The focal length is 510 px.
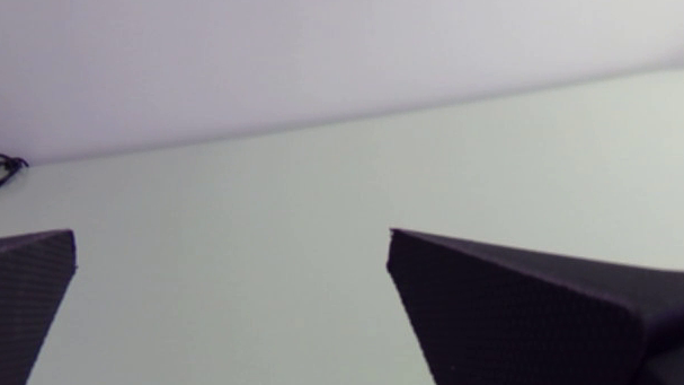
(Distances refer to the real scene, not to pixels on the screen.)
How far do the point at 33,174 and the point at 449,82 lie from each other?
683 millimetres

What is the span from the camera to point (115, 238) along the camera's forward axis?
53.2 cm

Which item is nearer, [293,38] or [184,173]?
[184,173]

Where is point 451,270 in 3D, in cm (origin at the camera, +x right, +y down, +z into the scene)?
(2.1, 1.5, 9.3)

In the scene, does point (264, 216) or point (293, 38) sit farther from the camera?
point (293, 38)

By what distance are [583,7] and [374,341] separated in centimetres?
69.6

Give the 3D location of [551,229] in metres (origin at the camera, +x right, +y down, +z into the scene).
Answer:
(0.209, 0.042, 0.479)

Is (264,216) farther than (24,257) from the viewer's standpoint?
Yes

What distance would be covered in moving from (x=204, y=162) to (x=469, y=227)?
0.39m

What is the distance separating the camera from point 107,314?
420 mm

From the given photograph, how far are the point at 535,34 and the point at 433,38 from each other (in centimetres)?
18.8

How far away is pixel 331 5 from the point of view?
2.332 ft

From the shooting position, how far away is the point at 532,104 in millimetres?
775

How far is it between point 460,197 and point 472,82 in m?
0.32

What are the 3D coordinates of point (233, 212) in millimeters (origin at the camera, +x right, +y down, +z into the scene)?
(-121, 24, 572)

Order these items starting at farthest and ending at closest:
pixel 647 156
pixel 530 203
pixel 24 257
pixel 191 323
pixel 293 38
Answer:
1. pixel 293 38
2. pixel 647 156
3. pixel 530 203
4. pixel 191 323
5. pixel 24 257

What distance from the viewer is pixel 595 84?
32.24 inches

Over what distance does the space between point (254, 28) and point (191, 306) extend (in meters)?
0.44

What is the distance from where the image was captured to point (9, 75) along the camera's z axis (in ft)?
2.19

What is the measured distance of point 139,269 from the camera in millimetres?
483

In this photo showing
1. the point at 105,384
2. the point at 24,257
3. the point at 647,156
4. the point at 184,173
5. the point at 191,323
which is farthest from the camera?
the point at 184,173

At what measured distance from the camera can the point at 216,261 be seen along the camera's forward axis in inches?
19.24

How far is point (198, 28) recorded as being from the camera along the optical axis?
694 mm
